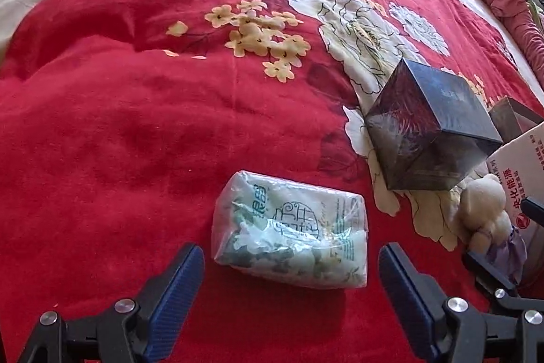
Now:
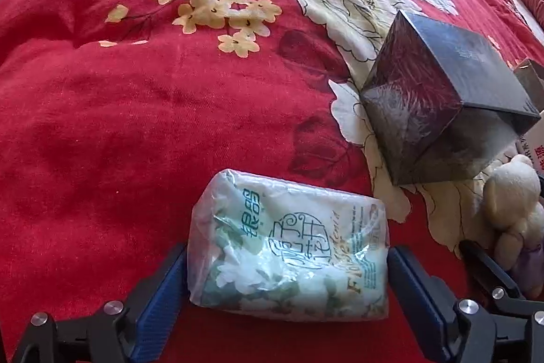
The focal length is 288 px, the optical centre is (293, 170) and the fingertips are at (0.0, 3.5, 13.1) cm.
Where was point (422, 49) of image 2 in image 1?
[415, 89]
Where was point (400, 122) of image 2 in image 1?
[396, 141]
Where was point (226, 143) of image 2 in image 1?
[274, 144]
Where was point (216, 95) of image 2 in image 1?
[266, 108]
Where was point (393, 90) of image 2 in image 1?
[392, 117]
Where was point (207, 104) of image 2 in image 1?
[260, 114]
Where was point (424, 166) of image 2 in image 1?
[411, 176]
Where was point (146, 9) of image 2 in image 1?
[203, 29]
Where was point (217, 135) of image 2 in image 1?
[268, 137]
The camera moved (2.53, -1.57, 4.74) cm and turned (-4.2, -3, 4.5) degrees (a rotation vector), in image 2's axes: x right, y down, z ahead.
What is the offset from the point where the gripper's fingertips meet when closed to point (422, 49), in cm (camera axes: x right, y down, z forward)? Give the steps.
Match in image 1: (415, 89)
Lens distortion: too large to triangulate
Estimated depth ≈ 11.9 cm
Right of the camera ≈ 6.2 cm
Down from the camera ≈ -5.8 cm
Offset = (right, down, depth) - fingertips = (6.2, -5.8, 11.9) - (0.0, 3.5, 13.1) = (6.2, -9.3, -1.2) cm
Between the fingers? no
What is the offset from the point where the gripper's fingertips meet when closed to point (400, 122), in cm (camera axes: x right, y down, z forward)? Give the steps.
Match in image 1: (396, 141)
Lens distortion: small
With the camera's turn undone = (396, 141) rotated by (4.2, 3, -4.5) degrees = (411, 110)
Disparity in y = 110 - 122 = -12 px
Pixels from centre = 110 - 170 = -60 px
Depth = (focal length × move down - pixels from centre × move ahead) / disparity = (288 × (-1.57) - (-60) × 4.74) / (-12) = (-452.16 - (-284.4)) / (-12) = -167.76 / (-12) = 14.0 cm
Right of the camera ≈ 5.5 cm
Down from the camera ≈ -2.5 cm
Offset = (right, down, depth) - fingertips = (5.5, -2.5, 14.0) - (0.0, 3.5, 13.1) = (5.5, -6.0, 0.9) cm
Between the fingers? no
